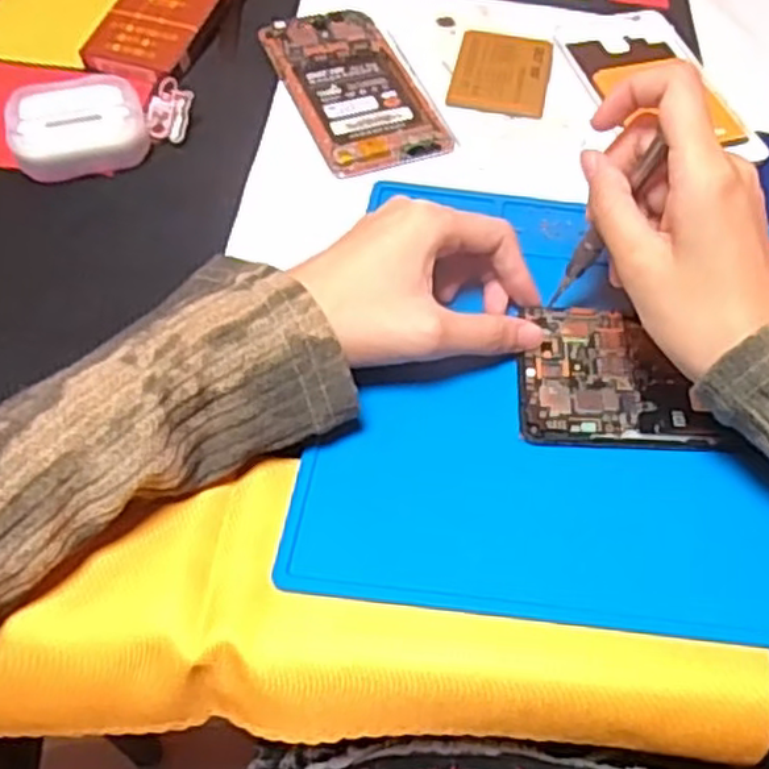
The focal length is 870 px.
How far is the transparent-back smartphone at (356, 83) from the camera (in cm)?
50.0
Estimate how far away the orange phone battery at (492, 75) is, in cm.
51.1
